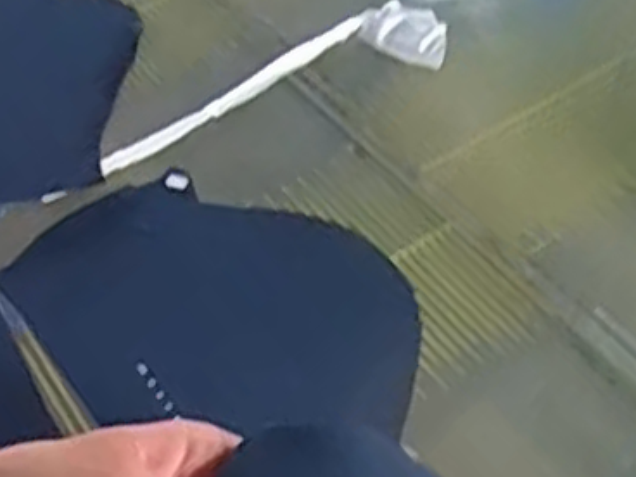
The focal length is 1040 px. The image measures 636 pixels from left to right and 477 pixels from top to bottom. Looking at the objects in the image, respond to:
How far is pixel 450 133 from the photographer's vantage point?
3.695ft

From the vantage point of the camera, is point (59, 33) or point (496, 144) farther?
point (59, 33)

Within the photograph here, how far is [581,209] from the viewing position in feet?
3.250

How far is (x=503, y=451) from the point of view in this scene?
2.697 feet

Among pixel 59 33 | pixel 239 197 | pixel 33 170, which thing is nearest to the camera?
pixel 239 197

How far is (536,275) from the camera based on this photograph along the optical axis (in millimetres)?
926

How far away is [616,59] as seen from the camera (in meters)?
1.150

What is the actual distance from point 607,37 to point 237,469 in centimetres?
91.5

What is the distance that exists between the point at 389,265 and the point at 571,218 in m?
0.184

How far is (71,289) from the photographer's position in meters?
1.026

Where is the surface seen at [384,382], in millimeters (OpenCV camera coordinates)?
(55, 119, 862)

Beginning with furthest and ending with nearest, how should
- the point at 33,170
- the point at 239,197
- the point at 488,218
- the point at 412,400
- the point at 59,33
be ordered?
the point at 33,170 > the point at 59,33 > the point at 239,197 > the point at 488,218 > the point at 412,400

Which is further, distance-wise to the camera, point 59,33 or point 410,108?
point 59,33

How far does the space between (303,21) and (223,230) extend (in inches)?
15.13

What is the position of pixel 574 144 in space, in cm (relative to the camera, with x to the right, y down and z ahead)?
(25.8, -9.5, 105.2)

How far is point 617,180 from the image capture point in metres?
1.018

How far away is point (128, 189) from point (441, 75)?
1.214ft

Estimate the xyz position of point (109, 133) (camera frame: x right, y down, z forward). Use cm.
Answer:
(-22.6, -11.3, 112.4)

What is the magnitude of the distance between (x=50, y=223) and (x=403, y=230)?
0.353 m

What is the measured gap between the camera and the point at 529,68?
3.758 ft

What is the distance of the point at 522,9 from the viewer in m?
1.218

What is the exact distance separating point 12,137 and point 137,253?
0.611 meters
